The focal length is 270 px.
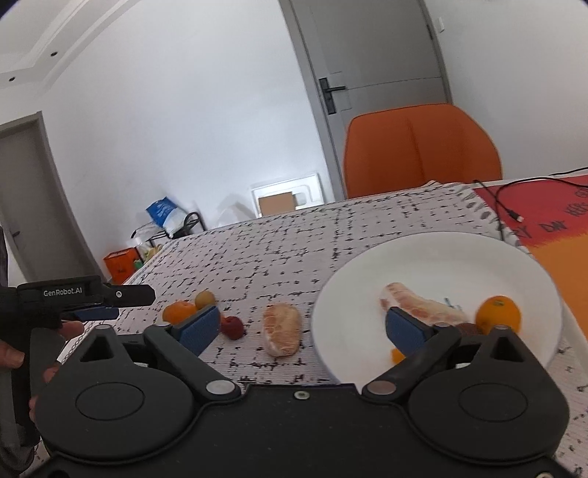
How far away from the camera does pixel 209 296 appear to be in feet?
1.049

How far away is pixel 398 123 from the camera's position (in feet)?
2.348

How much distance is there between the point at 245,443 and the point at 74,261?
296.6 cm

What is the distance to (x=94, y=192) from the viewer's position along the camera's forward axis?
6.671 ft

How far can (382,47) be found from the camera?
50.77 inches

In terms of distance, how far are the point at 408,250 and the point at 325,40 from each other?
1.613m

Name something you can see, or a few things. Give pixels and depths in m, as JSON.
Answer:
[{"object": "smooth white plate", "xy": [434, 250], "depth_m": 0.260}, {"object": "glossy orange fruit", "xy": [498, 313], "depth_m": 0.153}, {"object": "longer peeled segment", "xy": [419, 305], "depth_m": 0.206}]

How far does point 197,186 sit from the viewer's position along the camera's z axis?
190.7 centimetres

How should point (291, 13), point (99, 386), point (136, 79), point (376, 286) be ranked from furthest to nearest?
point (136, 79) > point (291, 13) > point (376, 286) > point (99, 386)

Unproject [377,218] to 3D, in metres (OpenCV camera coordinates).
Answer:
(0.117, -0.038, 0.419)

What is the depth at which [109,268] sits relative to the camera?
2244mm

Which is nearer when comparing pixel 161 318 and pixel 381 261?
pixel 381 261

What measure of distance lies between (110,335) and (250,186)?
1.846 meters

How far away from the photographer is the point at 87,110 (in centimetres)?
167.2

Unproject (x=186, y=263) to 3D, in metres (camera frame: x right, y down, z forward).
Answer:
(-0.214, 0.039, 0.476)

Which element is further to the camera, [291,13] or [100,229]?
[100,229]

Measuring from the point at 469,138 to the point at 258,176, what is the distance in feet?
4.615

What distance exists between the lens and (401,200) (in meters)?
0.464
